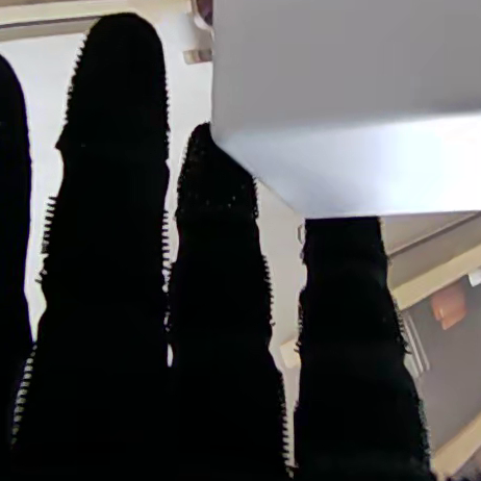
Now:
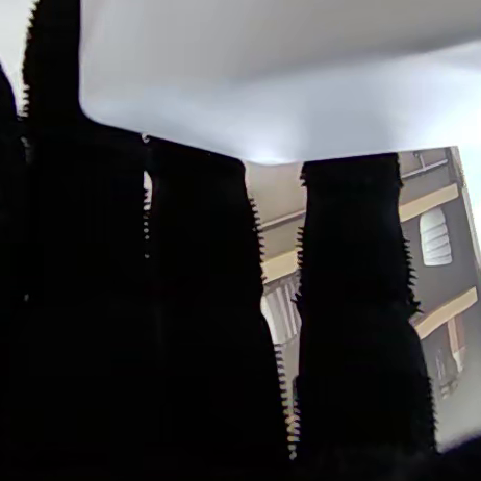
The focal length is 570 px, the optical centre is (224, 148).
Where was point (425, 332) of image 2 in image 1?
out of view
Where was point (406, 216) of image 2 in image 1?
out of view
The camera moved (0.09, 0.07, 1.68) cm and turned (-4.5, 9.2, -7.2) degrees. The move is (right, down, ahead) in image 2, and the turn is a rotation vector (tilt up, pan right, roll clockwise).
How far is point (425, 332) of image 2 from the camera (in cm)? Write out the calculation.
In image 1: out of view, so can't triangulate
Estimated depth ≈ 98.4 cm
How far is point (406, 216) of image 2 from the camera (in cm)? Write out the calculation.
In image 1: out of view, so can't triangulate
Estimated depth ≈ 98.8 cm
